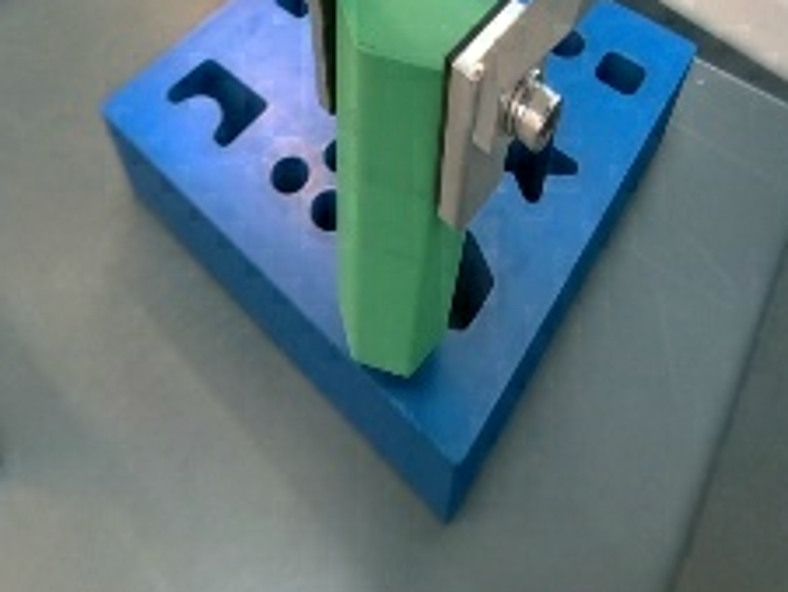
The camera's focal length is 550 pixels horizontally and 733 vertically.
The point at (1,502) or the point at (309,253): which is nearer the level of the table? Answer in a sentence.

Of the point at (1,502) and the point at (309,253), the point at (1,502) is lower.

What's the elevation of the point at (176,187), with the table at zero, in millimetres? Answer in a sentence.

Relative to the table, the height of the point at (176,187) is 49 mm.

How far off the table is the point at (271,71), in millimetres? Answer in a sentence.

Measured up from the table, the point at (271,71) is at 49 mm.

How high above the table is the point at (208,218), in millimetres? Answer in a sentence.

The point at (208,218) is 49 mm above the table.

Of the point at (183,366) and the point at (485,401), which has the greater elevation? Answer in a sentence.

Of the point at (183,366) and the point at (485,401), the point at (485,401) is higher.

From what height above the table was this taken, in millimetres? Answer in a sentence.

The lens's height over the table is 236 mm.

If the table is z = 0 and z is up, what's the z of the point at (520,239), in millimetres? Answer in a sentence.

The point at (520,239) is 49 mm above the table.

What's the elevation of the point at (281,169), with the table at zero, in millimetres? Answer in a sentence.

Measured up from the table, the point at (281,169) is at 45 mm.

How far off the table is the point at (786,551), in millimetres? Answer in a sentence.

Relative to the table, the height of the point at (786,551) is 32 mm.

